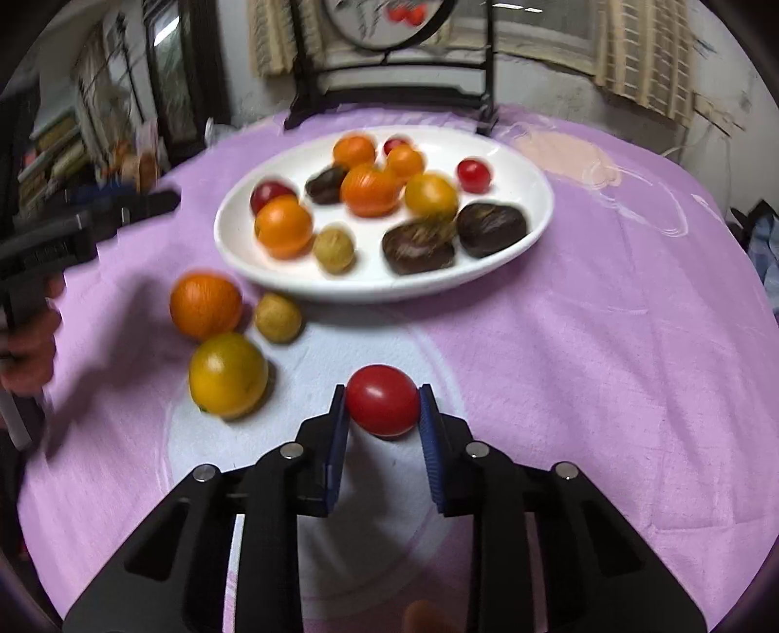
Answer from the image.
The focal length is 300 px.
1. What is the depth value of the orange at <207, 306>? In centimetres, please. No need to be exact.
The orange at <207, 306> is at a depth of 14 cm.
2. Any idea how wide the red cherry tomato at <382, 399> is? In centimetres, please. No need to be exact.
The red cherry tomato at <382, 399> is roughly 3 cm across.
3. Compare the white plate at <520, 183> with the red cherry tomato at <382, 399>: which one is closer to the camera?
Comparing how far the white plate at <520, 183> and the red cherry tomato at <382, 399> are from the camera, the nearer is the red cherry tomato.
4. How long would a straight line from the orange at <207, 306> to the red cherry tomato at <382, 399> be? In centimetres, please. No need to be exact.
A string stretched from the orange at <207, 306> to the red cherry tomato at <382, 399> would measure 10 cm.
